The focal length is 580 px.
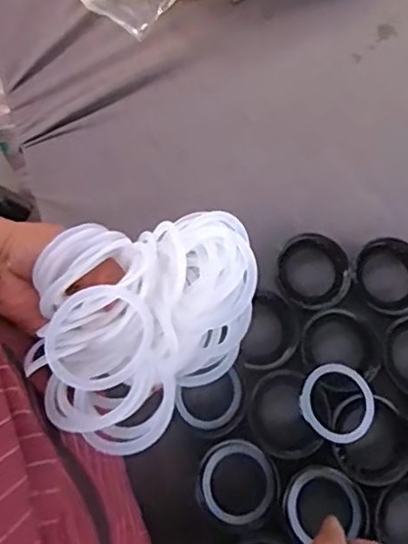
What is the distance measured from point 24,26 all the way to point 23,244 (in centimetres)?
37.3

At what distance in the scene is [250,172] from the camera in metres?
0.592

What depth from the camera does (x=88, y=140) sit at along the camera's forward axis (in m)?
0.601

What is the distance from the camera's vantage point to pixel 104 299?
0.335 meters

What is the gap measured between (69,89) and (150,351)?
14.85 inches

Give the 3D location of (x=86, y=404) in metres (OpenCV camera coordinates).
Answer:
(-0.065, 0.070, 0.340)

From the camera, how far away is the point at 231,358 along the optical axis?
37.8cm

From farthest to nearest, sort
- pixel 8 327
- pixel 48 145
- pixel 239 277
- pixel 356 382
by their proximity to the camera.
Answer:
pixel 48 145 → pixel 356 382 → pixel 8 327 → pixel 239 277

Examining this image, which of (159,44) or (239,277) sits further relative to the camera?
(159,44)

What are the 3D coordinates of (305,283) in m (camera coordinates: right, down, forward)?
(0.096, 0.008, 0.571)

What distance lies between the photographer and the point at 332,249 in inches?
22.10

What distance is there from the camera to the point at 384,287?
0.574 m

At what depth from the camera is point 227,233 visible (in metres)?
0.344

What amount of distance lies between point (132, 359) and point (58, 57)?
0.412 metres

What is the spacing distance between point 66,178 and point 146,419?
0.320 m

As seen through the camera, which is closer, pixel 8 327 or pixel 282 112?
pixel 8 327

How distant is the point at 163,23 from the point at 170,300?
1.225 ft

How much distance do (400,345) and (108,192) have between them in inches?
12.41

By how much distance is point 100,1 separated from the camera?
0.535 meters

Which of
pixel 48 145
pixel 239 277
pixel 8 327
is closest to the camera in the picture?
pixel 239 277

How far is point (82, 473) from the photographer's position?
344 mm

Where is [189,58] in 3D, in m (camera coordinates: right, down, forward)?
(-0.015, -0.233, 0.605)

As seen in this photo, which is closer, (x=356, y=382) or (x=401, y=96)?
(x=356, y=382)
